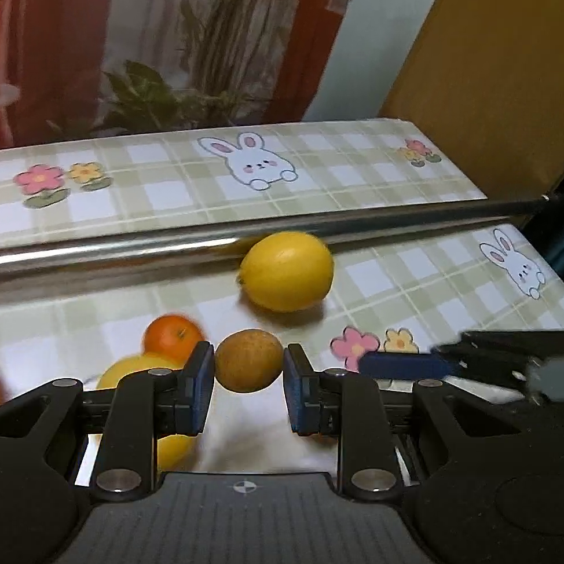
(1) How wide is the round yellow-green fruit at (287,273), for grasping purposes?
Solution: Approx. 6.2 cm.
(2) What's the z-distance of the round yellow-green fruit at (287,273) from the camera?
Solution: Approx. 27.2 cm.
